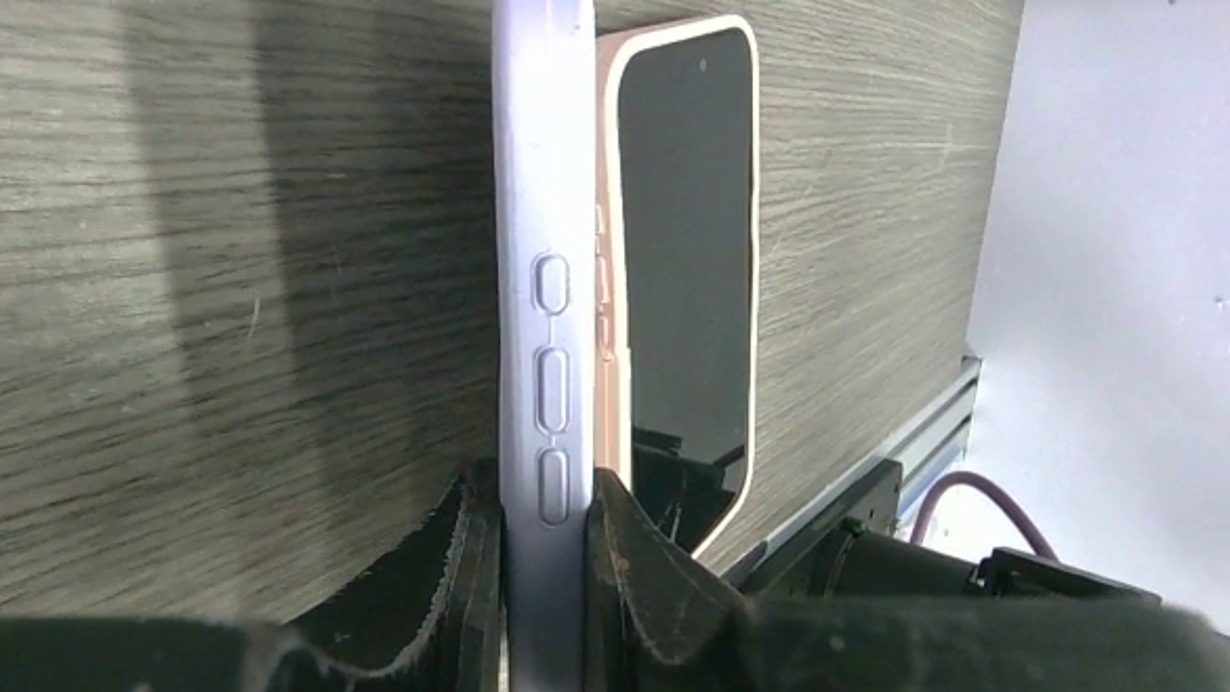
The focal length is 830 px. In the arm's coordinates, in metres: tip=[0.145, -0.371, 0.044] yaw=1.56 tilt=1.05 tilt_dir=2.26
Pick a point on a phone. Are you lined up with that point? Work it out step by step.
Phone: at (545, 11)
Where the gripper would land if lowered straight down: (425, 449)
Offset right in the image: about -0.028 m, after correcting for the viewing angle (in raw pixels, the point is right of the landing spot)
Offset up in the image: about 0.074 m
Image right, in the arm's axes = (cos(yaw), sin(yaw)) = (cos(1.56), sin(1.56)) = (0.011, 1.000)
Image up, in the arm's axes = (-sin(yaw), cos(yaw)) = (-1.000, 0.011)
Move = offset right * image right + offset up * image up = -0.028 * (0.011, 1.000) + 0.074 * (-1.000, 0.011) = (-0.074, -0.027) m
Target = tip + move = (0.145, -0.371) + (-0.074, -0.027) = (0.071, -0.398) m
Length of the move = sqrt((-0.074)^2 + (-0.027)^2) = 0.079 m
Lined up (within 0.02 m)? 0.079 >= 0.02, so no
